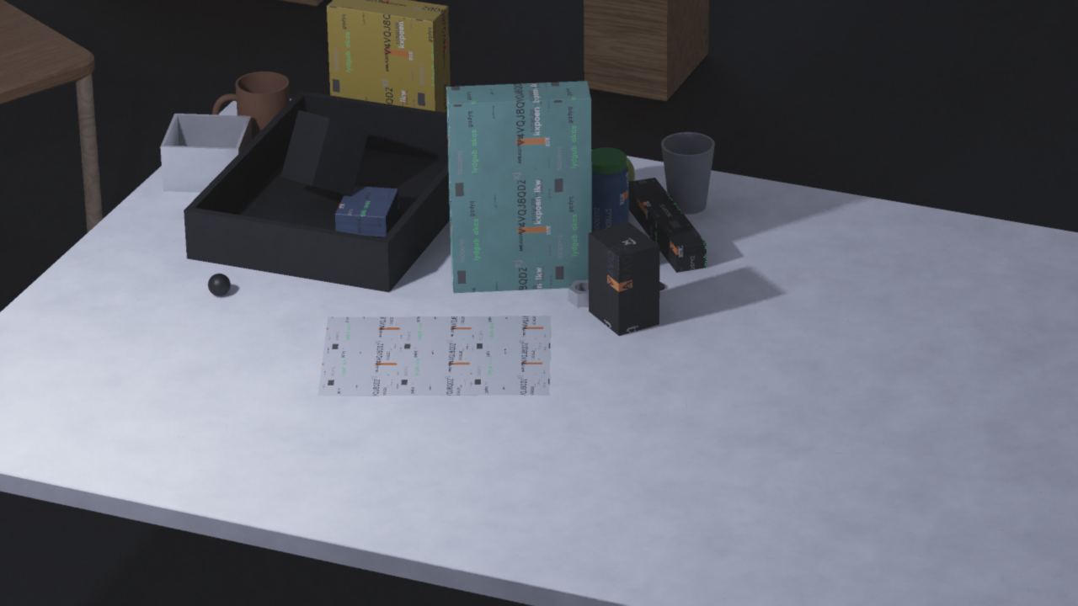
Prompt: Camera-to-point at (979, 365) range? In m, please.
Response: 4.93 metres.

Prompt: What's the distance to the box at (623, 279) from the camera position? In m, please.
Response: 4.97 metres.

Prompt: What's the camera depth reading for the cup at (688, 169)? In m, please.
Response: 5.27 metres.

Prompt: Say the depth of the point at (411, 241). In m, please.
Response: 5.17 metres.

